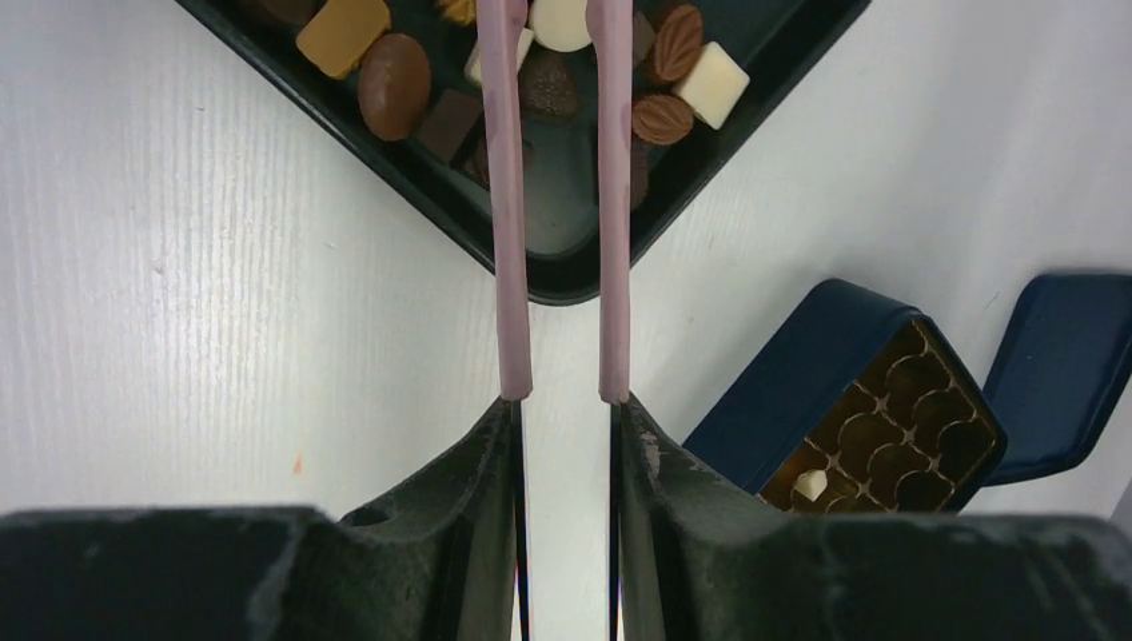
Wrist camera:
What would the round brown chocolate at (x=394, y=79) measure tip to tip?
3.6 cm
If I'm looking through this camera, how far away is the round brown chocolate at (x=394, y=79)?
20.5 cm
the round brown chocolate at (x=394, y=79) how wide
2.5 cm
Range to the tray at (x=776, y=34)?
27.4 cm
